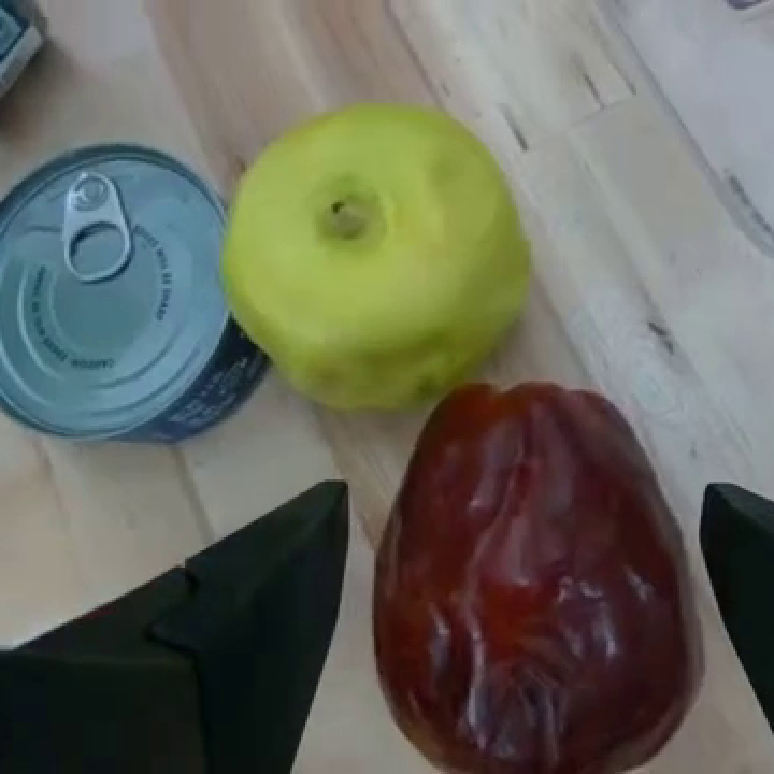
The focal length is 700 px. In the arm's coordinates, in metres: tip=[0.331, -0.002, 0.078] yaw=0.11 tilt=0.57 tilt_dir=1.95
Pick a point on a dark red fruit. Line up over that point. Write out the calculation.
Dark red fruit: at (529, 579)
Spot straight below the gripper: (537, 512)
Gap right in the image ≈ -0.001 m
Gap up in the image ≈ -0.012 m
Image right, in the arm's axes = (cos(yaw), sin(yaw)) = (cos(0.11), sin(0.11)) = (0.994, 0.110)
Image up, in the arm's axes = (-sin(yaw), cos(yaw)) = (-0.110, 0.994)
Move = gap right * image right + gap up * image up = -0.001 * (0.994, 0.110) + (-0.012) * (-0.110, 0.994) = (0.000, -0.012) m
Target = tip + move = (0.331, -0.002) + (0.000, -0.012) = (0.331, -0.014) m
Length of the move = sqrt(0.000^2 + (-0.012)^2) = 0.012 m
Lined up already (within 0.02 m)? 0.012 < 0.02, so yes
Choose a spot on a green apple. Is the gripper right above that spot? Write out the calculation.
Green apple: at (377, 256)
Spot straight below the gripper: (537, 512)
Gap right in the image ≈ -0.033 m
Gap up in the image ≈ 0.054 m
Image right, in the arm's axes = (cos(yaw), sin(yaw)) = (cos(0.11), sin(0.11)) = (0.994, 0.110)
Image up, in the arm's axes = (-sin(yaw), cos(yaw)) = (-0.110, 0.994)
Move = gap right * image right + gap up * image up = -0.033 * (0.994, 0.110) + 0.054 * (-0.110, 0.994) = (-0.039, 0.050) m
Target = tip + move = (0.331, -0.002) + (-0.039, 0.050) = (0.292, 0.048) m
Length of the move = sqrt((-0.039)^2 + 0.050^2) = 0.063 m
Lined up (within 0.02 m)? 0.063 >= 0.02, so no
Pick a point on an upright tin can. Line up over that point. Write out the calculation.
Upright tin can: at (102, 291)
Spot straight below the gripper: (537, 512)
Gap right in the image ≈ -0.126 m
Gap up in the image ≈ 0.063 m
Image right, in the arm's axes = (cos(yaw), sin(yaw)) = (cos(0.11), sin(0.11)) = (0.994, 0.110)
Image up, in the arm's axes = (-sin(yaw), cos(yaw)) = (-0.110, 0.994)
Move = gap right * image right + gap up * image up = -0.126 * (0.994, 0.110) + 0.063 * (-0.110, 0.994) = (-0.132, 0.049) m
Target = tip + move = (0.331, -0.002) + (-0.132, 0.049) = (0.199, 0.047) m
Length of the move = sqrt((-0.132)^2 + 0.049^2) = 0.141 m
Lined up already (within 0.02 m)? 0.141 >= 0.02, so no
